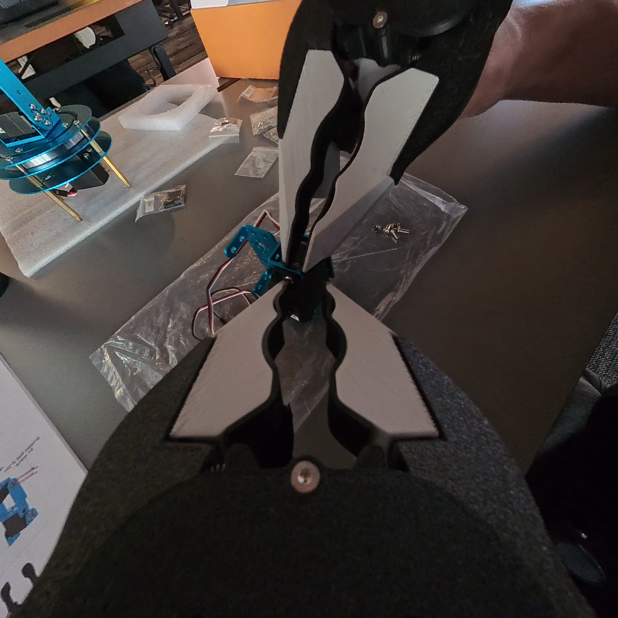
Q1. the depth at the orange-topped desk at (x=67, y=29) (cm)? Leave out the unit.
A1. 75.8

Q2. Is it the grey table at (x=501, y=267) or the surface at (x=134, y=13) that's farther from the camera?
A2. surface at (x=134, y=13)

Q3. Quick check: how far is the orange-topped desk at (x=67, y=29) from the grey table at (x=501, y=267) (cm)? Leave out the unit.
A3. 128.9

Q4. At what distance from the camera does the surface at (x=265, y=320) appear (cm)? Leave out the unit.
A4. 10.2

